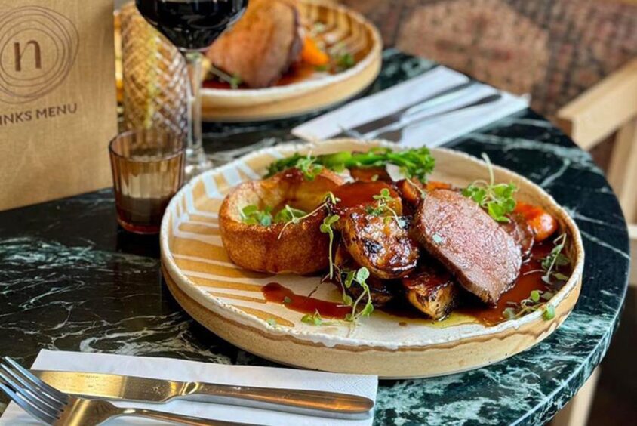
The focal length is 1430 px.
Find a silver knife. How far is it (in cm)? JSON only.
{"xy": [210, 394], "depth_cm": 82.4}
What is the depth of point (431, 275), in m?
0.886
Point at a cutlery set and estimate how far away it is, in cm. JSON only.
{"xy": [417, 113], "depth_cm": 121.9}
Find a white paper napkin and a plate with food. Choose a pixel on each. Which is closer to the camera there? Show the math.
White paper napkin: at (412, 96), depth ≈ 125.7 cm
Plate with food: at (372, 257), depth ≈ 87.1 cm
Comparison: 87.1 < 125.7
Answer: plate with food
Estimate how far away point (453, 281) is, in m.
0.886
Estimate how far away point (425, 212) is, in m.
0.896
